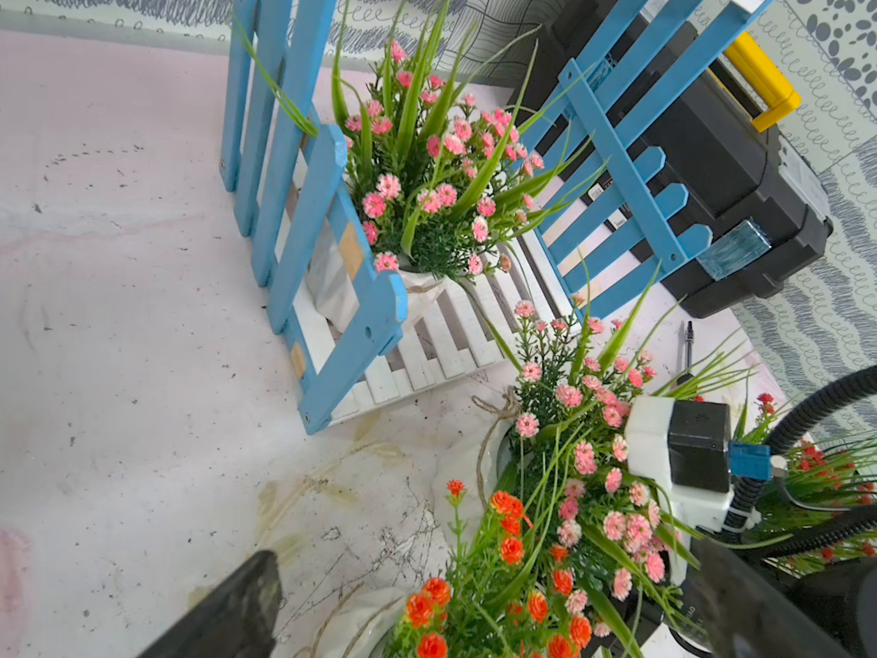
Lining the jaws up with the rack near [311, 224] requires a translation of 91 millimeters left and 35 millimeters up.
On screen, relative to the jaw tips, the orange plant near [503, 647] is lower.
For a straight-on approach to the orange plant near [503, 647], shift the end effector 4 millimeters right and 75 millimeters down.
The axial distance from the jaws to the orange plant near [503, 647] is 26 millimeters.
